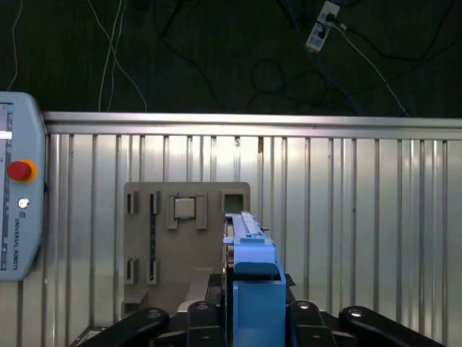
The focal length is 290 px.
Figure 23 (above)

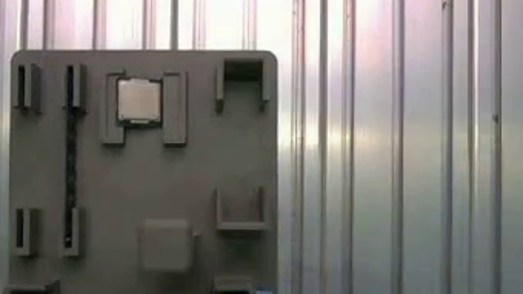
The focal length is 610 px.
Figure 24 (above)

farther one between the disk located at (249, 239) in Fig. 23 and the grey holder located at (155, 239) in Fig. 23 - The grey holder.
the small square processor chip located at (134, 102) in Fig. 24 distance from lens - 46.6 centimeters.
